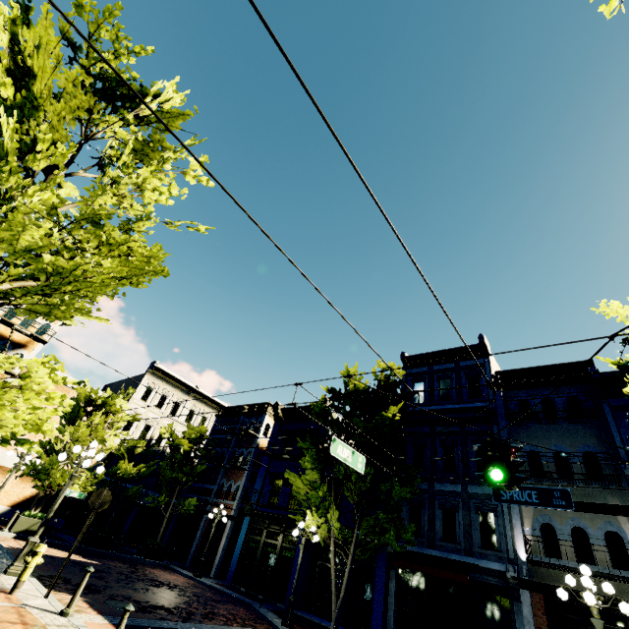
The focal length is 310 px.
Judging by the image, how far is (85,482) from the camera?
1731cm

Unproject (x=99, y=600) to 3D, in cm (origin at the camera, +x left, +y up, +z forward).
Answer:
(644, -856, 943)

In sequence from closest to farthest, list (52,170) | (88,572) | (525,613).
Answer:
1. (52,170)
2. (88,572)
3. (525,613)

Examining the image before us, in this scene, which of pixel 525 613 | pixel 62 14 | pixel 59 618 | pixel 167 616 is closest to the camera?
pixel 62 14

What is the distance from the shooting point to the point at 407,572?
14.2 metres

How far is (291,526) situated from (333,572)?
6.72 meters

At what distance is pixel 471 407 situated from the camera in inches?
653

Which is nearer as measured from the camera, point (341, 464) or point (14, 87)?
point (14, 87)

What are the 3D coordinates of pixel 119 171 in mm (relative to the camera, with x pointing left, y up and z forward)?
(3770, 2764, 6078)

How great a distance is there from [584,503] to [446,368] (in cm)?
840

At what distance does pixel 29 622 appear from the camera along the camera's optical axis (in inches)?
248

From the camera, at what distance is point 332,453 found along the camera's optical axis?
27.3 ft

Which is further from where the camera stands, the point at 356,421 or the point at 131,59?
the point at 356,421

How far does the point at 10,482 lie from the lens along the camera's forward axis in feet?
67.9

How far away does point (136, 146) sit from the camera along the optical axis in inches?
281

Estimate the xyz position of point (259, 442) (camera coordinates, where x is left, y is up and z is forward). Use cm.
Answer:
(446, -1048, 2569)

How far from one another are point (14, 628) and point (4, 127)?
8.65 metres

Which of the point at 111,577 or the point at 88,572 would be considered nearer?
the point at 88,572

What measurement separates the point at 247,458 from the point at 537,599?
63.8 ft

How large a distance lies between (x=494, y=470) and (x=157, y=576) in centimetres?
1807

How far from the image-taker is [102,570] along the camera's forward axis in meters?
13.6

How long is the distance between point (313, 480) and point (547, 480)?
9832 mm

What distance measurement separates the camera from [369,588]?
1077cm
